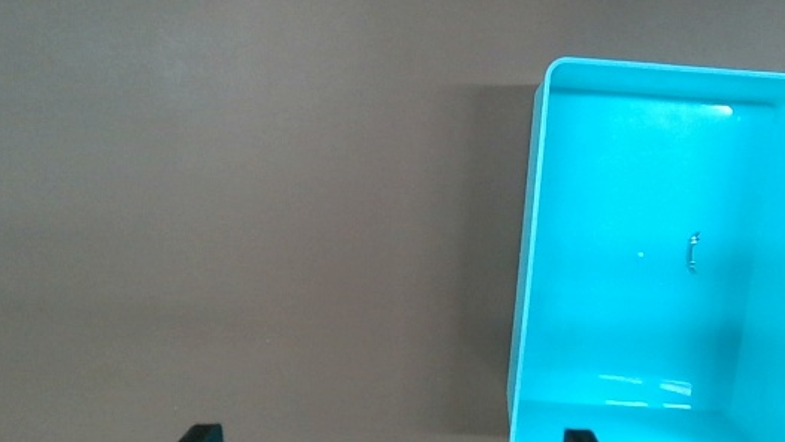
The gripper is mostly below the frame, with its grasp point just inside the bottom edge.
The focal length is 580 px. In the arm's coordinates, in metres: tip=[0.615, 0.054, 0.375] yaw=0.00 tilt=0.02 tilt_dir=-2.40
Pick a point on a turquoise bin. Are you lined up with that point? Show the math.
Turquoise bin: at (690, 191)
Spot straight below the gripper: (426, 242)
Offset right in the picture ~ 0.243 m
Offset up in the picture ~ 0.044 m
Picture right, in the arm's axes = (cos(yaw), sin(yaw)) = (cos(0.00), sin(0.00)) = (1.000, 0.000)
Picture up, in the arm's axes = (-sin(yaw), cos(yaw)) = (0.000, 1.000)
Move = offset right * picture right + offset up * picture up = 0.243 * (1.000, 0.000) + 0.044 * (0.000, 1.000) = (0.243, 0.044) m
New position = tip + move = (0.615, 0.054) + (0.243, 0.044) = (0.858, 0.098) m
Distance to move = sqrt(0.243**2 + 0.044**2) = 0.247 m
Lined up (within 0.02 m)? 0.247 >= 0.02, so no
